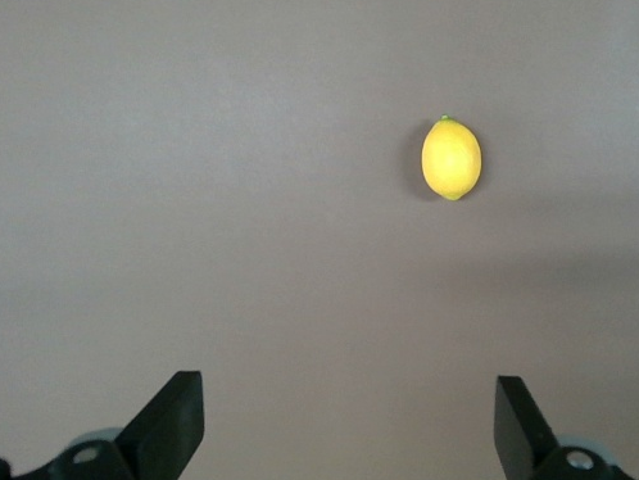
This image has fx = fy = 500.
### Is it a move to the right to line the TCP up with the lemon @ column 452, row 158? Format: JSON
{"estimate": true}

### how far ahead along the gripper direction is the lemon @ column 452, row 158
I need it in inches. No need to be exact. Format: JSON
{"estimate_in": 15}

